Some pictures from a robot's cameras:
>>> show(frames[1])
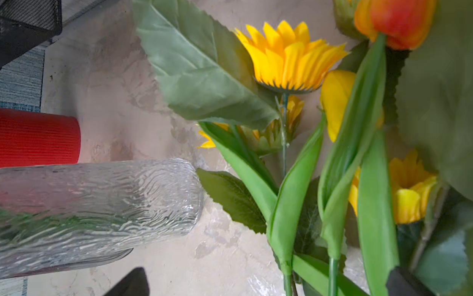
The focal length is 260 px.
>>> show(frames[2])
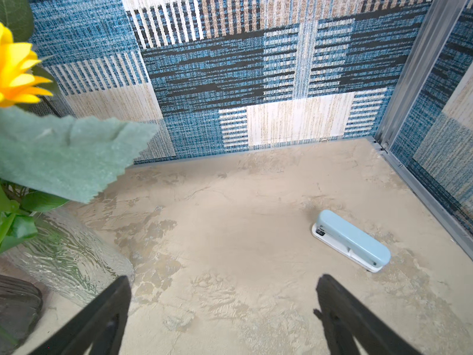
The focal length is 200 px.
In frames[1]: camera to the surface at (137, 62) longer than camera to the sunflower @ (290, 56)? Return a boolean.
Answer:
true
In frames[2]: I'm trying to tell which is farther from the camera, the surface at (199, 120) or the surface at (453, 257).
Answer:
the surface at (199, 120)
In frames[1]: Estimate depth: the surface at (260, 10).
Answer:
25.3 centimetres
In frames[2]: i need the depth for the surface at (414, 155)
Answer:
48.4 centimetres
